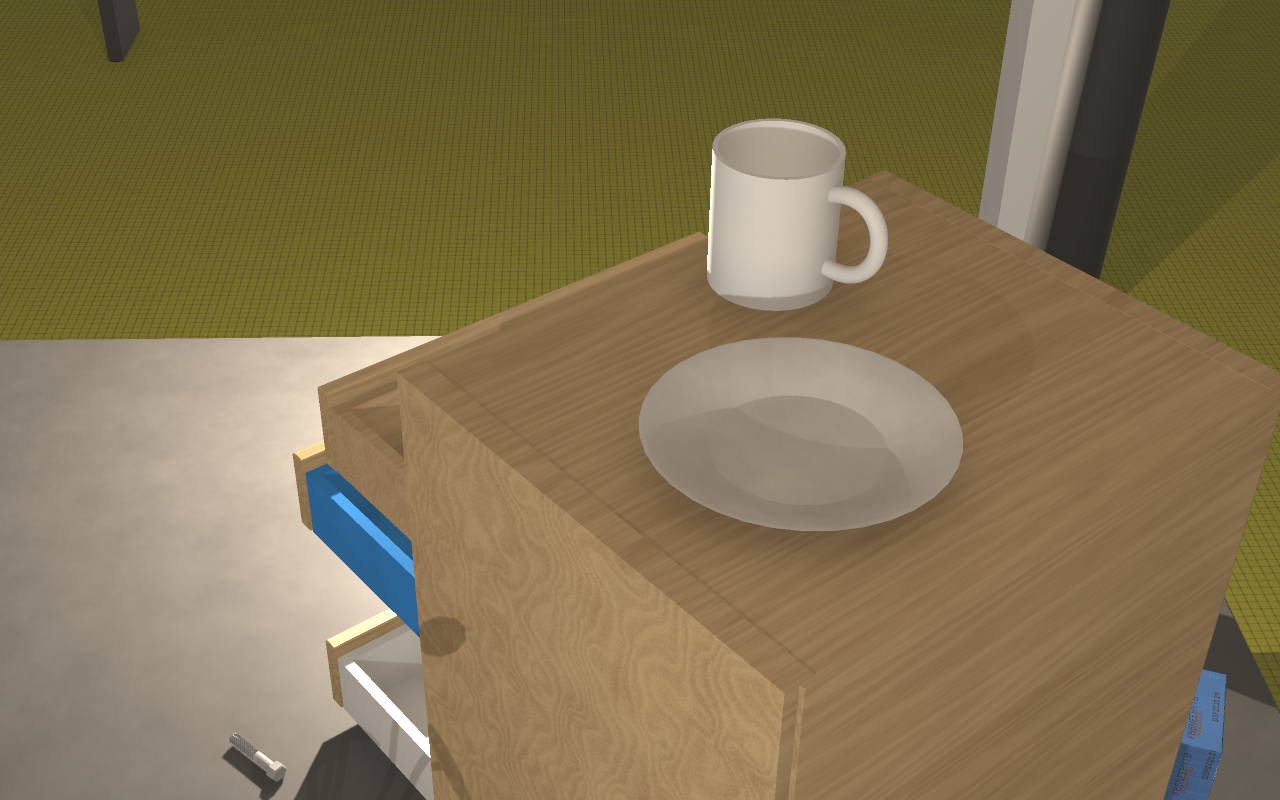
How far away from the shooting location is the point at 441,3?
4213 millimetres

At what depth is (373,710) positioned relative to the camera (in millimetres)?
1208

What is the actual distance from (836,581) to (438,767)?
0.406m

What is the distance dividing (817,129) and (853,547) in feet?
0.924

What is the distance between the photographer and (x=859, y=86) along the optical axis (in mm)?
3845

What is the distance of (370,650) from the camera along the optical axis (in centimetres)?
123.6

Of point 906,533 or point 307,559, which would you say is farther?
point 307,559

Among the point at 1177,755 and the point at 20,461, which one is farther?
the point at 20,461

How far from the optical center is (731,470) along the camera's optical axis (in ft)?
2.679

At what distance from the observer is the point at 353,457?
105.8cm

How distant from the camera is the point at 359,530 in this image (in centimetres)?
109.7

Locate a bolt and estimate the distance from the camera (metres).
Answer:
(271, 766), 1.218 metres

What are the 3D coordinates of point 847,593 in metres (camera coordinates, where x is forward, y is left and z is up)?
(0.751, -0.095, -0.088)

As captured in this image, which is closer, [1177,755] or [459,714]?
[459,714]

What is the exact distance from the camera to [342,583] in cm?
140.0

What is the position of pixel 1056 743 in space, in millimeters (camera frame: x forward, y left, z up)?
(916, -232, -191)

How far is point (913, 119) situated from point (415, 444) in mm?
2974

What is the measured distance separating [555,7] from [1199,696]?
3.351 m
